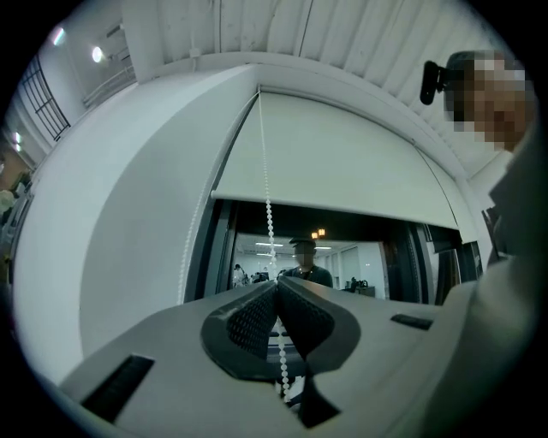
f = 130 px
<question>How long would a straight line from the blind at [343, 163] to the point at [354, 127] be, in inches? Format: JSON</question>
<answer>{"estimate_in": 18}</answer>
